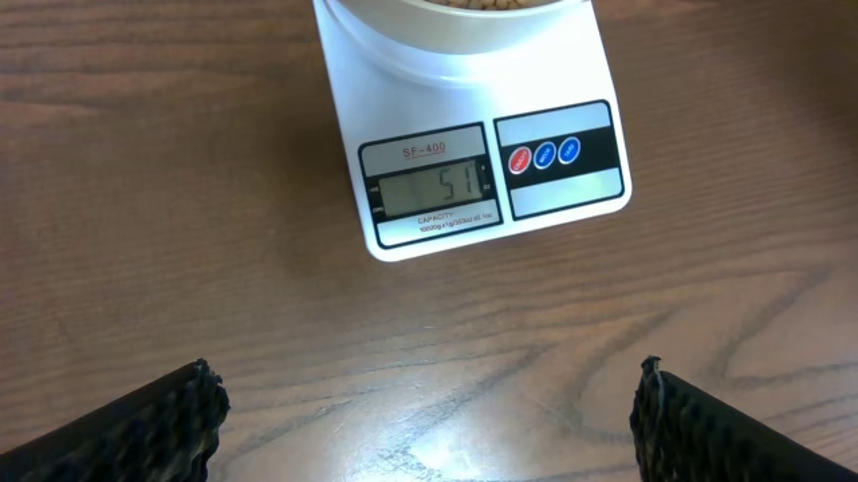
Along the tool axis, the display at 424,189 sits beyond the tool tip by 0.143 m.
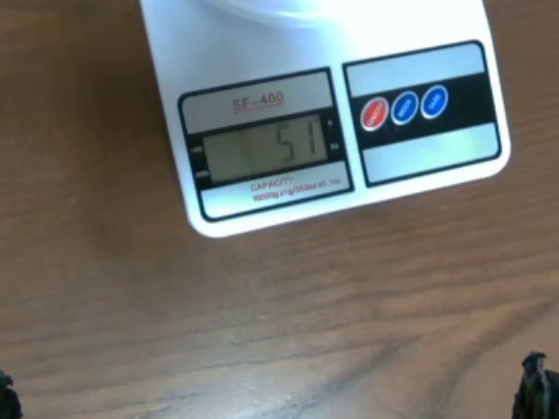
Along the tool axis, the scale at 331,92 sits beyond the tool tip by 0.158 m.
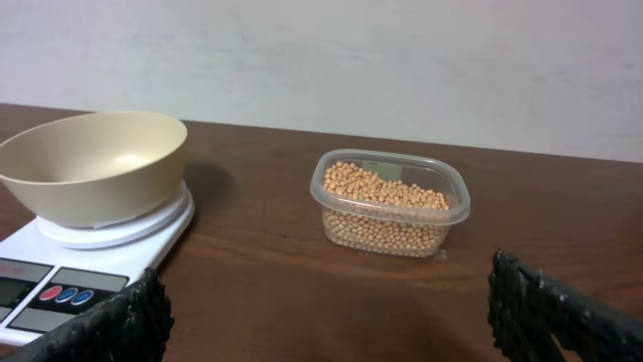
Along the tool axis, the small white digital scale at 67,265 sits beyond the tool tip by 0.155 m.
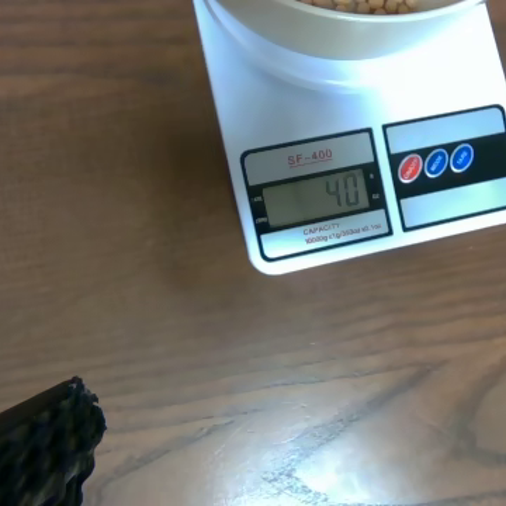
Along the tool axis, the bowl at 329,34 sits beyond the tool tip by 0.112 m.
